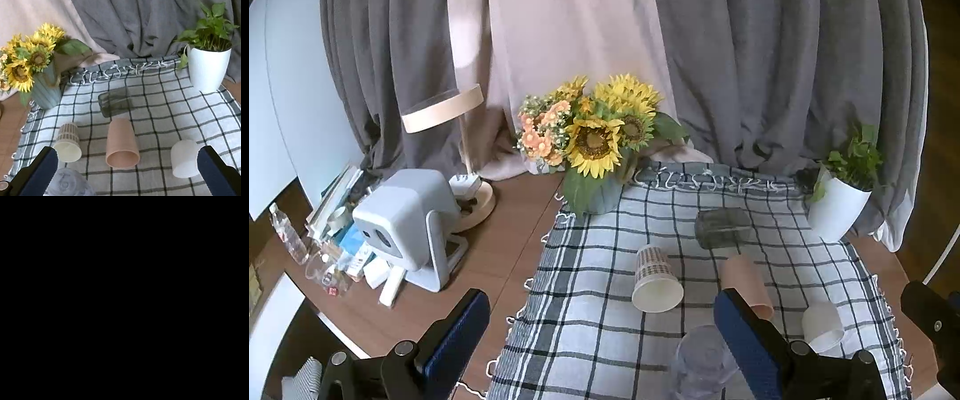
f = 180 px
the depth at the checked cloth at (153,189)? 13.4 inches
the depth at the patterned paper cup at (68,143)? 15.6 inches
the depth at the white cup at (184,158)? 12.6 inches
the depth at pixel (16,98)? 28.2 inches
the depth at pixel (133,13)? 21.7 inches
the depth at pixel (27,33)? 22.4 inches
Can you estimate how far the sunflower vase at (46,88) is from the patterned paper cup at (68,143)? 9.3 inches
closest to cam between the sunflower vase at (46,88) and the white potted plant at (209,68)? the white potted plant
